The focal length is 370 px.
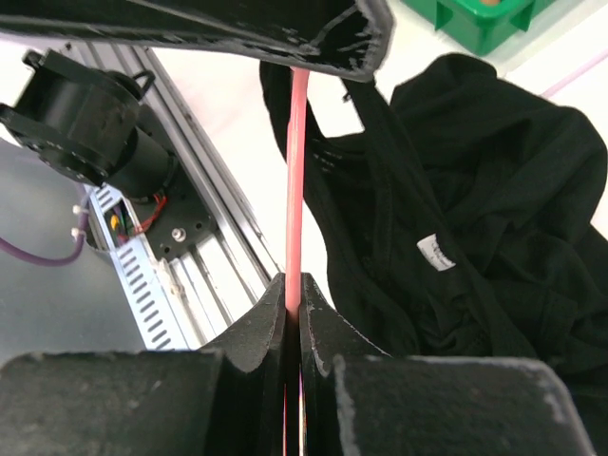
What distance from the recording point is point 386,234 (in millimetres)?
268

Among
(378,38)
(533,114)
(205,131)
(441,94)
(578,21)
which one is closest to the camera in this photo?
(378,38)

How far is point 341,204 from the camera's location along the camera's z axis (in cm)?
29.8

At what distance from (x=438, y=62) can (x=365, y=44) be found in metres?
0.264

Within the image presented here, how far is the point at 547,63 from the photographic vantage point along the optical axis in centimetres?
29.5

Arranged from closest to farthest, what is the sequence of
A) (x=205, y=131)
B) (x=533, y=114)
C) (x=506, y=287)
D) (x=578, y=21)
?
1. (x=506, y=287)
2. (x=533, y=114)
3. (x=578, y=21)
4. (x=205, y=131)

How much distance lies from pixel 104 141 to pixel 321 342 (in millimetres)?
281

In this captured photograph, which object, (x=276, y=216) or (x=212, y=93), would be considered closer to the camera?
(x=276, y=216)

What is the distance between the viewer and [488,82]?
10.95 inches

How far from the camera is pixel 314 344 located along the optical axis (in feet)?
0.264

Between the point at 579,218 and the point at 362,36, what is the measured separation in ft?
0.775

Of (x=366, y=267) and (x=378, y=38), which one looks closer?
(x=378, y=38)

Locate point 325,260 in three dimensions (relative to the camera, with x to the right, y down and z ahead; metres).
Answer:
(0.018, 0.025, 0.321)

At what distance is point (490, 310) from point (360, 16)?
18.9 centimetres

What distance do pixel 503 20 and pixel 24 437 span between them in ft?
1.161

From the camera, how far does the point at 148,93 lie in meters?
0.453

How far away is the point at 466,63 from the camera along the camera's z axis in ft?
0.954

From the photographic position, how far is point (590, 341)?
8.07 inches

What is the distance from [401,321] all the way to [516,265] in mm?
81

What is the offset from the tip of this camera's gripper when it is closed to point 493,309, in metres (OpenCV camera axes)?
(0.110, 0.024, 0.058)

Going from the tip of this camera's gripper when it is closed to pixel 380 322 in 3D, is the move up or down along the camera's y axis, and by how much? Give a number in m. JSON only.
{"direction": "down", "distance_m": 0.046}

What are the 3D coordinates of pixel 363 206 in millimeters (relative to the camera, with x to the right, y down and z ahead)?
(47, -19, 293)

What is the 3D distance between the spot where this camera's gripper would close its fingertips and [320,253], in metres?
0.177

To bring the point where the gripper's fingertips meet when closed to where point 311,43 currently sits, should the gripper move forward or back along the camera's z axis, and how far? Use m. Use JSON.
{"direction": "back", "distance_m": 0.077}

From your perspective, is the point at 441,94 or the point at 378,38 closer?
the point at 378,38

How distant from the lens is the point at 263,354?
2.90 inches

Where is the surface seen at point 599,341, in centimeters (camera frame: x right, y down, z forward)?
(16.4, 6.1, 20.3)
